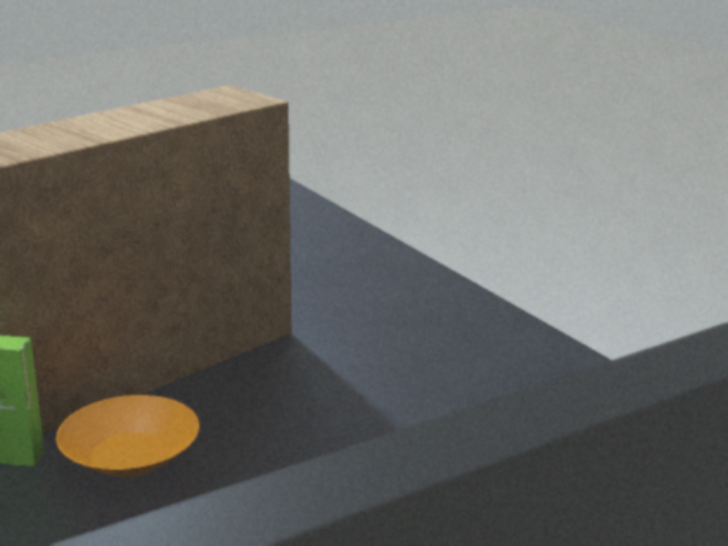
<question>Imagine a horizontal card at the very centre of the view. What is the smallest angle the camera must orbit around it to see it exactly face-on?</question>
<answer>67°</answer>
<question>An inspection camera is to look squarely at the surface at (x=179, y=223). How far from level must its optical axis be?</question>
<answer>0°</answer>
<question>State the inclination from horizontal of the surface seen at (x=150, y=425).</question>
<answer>39°</answer>
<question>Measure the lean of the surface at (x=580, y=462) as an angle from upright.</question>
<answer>0°</answer>
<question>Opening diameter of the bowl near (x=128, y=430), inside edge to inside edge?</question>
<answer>0.081m</answer>
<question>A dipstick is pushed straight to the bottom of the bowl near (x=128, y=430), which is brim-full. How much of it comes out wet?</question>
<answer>0.016m</answer>
